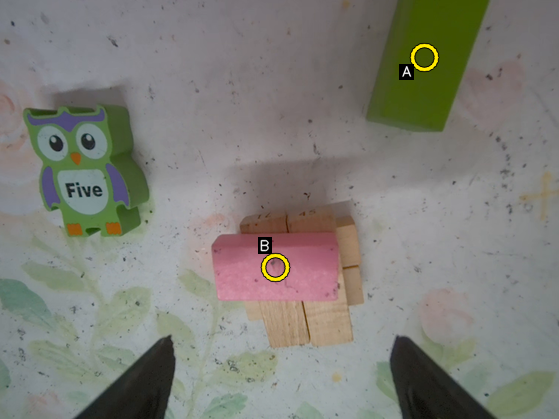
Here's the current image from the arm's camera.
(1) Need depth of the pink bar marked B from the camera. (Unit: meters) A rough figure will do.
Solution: 0.12
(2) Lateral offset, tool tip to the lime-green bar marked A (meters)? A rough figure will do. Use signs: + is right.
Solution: 0.06
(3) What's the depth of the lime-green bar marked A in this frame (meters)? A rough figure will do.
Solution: 0.10
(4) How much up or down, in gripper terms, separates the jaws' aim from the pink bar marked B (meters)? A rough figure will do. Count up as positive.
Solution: 0.01
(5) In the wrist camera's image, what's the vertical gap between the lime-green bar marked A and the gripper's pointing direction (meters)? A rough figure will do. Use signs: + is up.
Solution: 0.09
